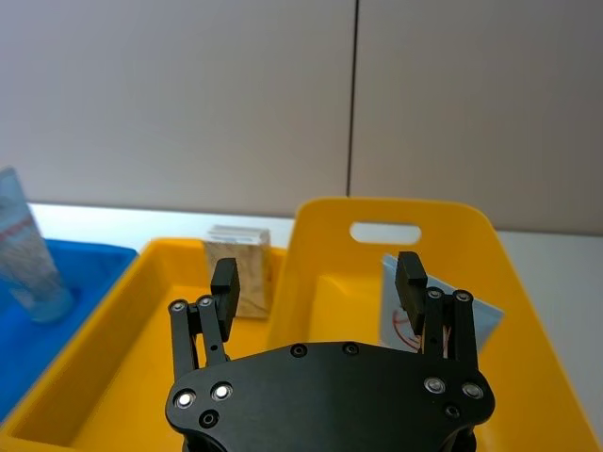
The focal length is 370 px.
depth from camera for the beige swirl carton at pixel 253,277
Along the camera's viewing axis, the beige swirl carton at pixel 253,277 is 15.4 inches out.
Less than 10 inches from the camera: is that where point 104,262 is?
no
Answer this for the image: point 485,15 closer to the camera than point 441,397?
no
